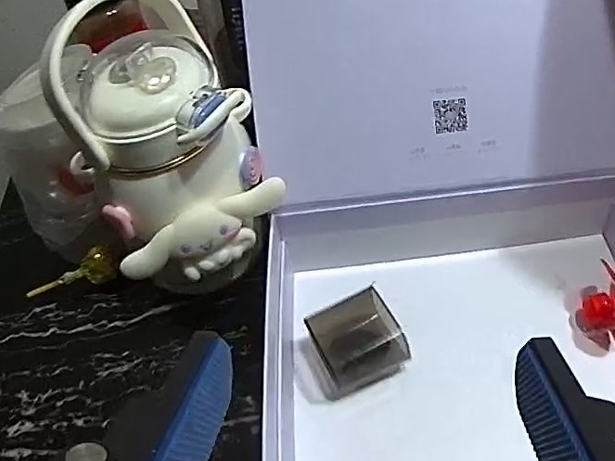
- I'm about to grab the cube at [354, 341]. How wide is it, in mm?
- 46 millimeters.
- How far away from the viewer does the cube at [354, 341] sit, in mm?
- 291 millimeters.
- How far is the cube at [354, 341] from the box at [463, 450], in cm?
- 8.2 centimeters.
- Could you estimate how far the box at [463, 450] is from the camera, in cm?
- 27.6 centimeters.
